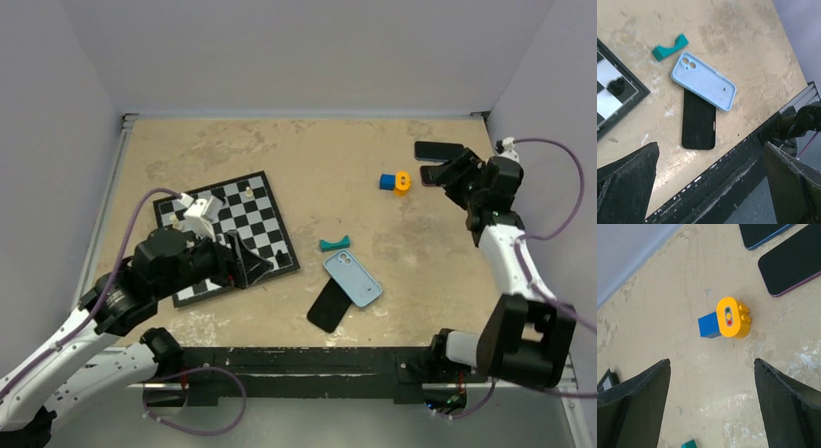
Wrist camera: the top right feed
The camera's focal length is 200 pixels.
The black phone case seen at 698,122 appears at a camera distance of 42.7 cm.
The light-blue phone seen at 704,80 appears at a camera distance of 44.8 cm.
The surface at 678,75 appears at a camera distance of 41.6 cm.
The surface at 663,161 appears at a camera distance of 37.4 cm.
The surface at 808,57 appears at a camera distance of 72.1 cm.
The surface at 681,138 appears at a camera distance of 40.3 cm.
